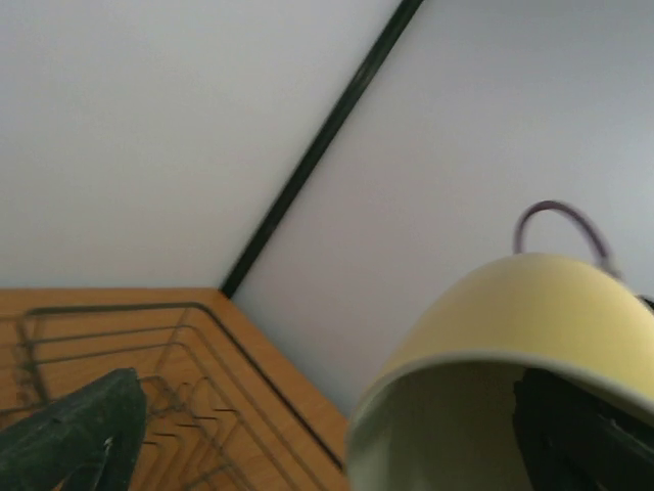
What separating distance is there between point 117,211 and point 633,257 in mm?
836

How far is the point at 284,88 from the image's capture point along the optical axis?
75.8 cm

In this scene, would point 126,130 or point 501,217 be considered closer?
point 126,130

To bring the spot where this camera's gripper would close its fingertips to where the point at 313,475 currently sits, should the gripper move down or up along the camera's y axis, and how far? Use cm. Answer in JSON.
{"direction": "down", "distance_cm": 30.8}

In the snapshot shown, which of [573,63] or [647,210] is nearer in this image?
[647,210]

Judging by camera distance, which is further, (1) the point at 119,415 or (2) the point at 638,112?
(2) the point at 638,112

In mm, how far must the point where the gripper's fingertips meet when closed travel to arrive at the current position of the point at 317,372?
815

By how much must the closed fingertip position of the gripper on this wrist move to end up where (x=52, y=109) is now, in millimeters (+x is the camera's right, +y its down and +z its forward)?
(-336, -203, 392)

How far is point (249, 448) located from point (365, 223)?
0.487 m

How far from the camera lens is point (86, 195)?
586mm

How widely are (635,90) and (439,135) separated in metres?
0.319

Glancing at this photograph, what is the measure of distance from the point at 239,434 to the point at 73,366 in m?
0.245

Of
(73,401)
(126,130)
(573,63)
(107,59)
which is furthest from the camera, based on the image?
(573,63)

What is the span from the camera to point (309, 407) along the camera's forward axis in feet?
2.443

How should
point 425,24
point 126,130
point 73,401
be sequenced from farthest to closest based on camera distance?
point 425,24, point 126,130, point 73,401

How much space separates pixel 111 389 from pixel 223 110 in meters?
0.665

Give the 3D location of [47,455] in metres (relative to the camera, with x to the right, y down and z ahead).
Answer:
(-0.045, 0.034, 0.064)

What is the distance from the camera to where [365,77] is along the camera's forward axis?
87.3 cm

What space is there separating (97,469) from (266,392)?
0.667 meters

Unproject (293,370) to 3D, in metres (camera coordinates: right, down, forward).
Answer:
(-0.062, 0.257, 0.828)

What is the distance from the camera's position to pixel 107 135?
55.8cm

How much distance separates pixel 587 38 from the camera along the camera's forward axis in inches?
27.26

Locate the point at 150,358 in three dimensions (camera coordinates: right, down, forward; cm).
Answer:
(-26.7, 17.2, 61.3)

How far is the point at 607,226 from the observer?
0.658 metres

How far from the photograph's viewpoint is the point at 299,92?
0.792 metres

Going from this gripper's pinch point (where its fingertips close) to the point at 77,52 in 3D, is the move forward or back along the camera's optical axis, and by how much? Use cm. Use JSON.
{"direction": "forward", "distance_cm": 37.6}

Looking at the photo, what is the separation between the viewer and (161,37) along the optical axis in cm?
53.3
